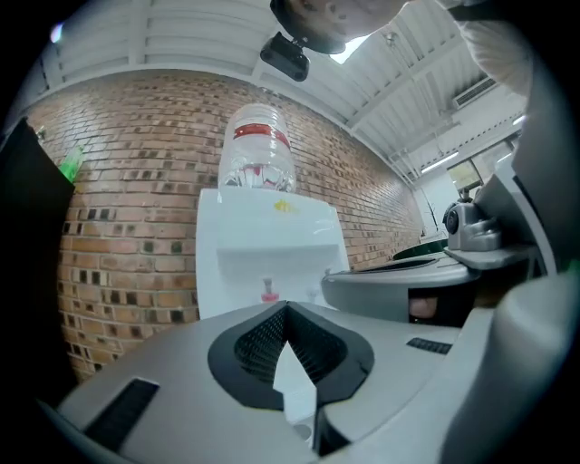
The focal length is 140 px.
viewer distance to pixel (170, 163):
46.0 cm
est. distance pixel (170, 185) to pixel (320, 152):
113.0 cm
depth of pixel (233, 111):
76.0 cm
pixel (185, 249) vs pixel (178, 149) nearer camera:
pixel (185, 249)
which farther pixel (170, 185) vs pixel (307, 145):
pixel (307, 145)
